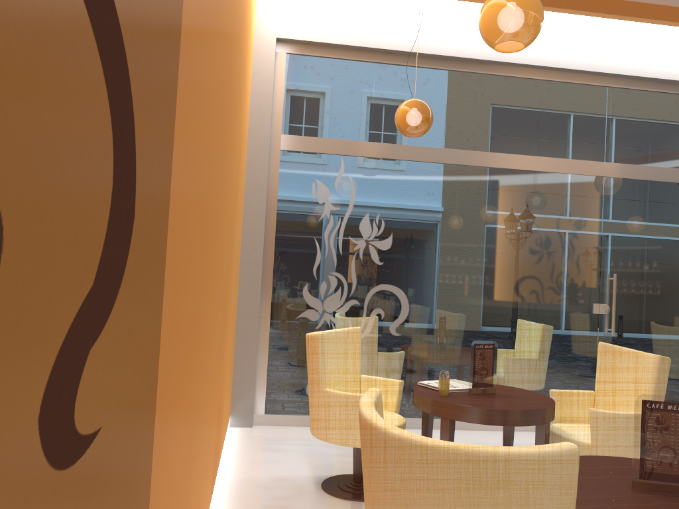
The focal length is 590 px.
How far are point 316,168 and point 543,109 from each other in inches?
90.7

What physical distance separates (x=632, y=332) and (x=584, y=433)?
245 centimetres

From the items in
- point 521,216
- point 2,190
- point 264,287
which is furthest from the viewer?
point 521,216

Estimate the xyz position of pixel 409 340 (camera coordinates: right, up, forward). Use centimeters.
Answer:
(65, -81, 548)

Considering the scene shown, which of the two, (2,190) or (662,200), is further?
(662,200)

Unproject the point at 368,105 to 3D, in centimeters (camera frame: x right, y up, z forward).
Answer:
(27, 139, 550)

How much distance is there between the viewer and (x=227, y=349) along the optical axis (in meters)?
3.94

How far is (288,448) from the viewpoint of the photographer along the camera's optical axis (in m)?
4.63

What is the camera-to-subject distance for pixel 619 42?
5758mm

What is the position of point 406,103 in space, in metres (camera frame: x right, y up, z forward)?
(0.51, 1.16, 4.49)

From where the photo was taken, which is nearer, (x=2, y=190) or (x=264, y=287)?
(x=2, y=190)

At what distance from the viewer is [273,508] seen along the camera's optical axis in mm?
3424

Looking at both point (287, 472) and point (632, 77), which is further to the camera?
point (632, 77)

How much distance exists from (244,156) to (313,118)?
93cm

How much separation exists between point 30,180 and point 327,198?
4.94 m

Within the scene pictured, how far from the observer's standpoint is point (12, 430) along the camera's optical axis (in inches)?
19.6

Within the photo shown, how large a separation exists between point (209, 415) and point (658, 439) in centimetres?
183

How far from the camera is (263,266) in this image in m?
5.31

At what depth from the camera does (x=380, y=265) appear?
5465 millimetres

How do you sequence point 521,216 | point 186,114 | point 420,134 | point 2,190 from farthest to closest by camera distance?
point 521,216 > point 420,134 > point 186,114 > point 2,190

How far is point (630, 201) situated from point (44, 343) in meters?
6.16

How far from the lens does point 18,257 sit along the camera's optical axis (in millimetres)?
489

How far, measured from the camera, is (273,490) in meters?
3.71
